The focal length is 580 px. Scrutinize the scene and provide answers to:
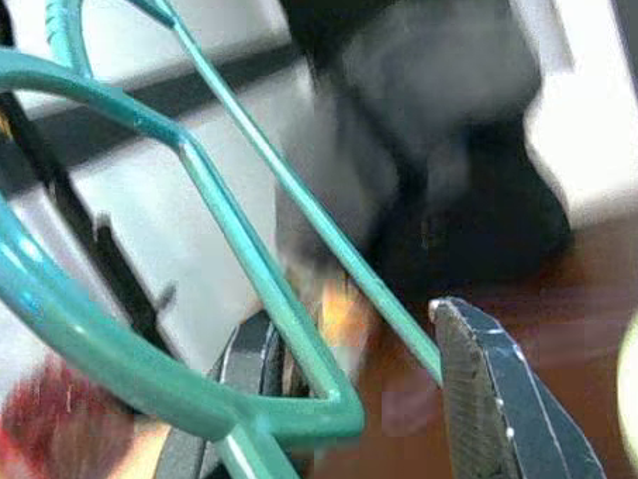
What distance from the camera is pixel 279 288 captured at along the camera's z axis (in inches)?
4.27

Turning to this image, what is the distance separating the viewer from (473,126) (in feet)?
1.905

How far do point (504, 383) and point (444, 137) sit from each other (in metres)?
0.545

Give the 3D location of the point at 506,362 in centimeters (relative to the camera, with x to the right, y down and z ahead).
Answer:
(2.7, 1.8, 8.2)

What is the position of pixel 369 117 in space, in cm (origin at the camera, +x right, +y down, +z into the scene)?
(5.4, -12.9, 61.3)

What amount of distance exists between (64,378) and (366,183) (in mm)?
373

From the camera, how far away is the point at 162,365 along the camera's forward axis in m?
0.064

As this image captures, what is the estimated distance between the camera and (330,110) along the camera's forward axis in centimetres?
63.1

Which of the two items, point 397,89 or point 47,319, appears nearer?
point 47,319

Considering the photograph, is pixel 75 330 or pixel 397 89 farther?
pixel 397 89

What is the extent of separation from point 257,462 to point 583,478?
3.8 centimetres

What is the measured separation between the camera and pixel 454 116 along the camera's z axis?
0.586 m

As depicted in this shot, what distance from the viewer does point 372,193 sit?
0.610 m

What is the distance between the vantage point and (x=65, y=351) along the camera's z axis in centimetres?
6.0

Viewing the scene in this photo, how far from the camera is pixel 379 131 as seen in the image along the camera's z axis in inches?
24.08

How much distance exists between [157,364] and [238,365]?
0.075ft

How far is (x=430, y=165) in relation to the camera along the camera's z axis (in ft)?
2.027

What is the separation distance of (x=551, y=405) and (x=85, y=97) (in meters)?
0.092

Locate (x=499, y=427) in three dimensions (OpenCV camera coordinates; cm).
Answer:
(2.3, 2.4, 7.3)

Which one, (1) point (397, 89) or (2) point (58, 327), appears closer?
(2) point (58, 327)

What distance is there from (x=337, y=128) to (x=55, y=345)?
0.576 m
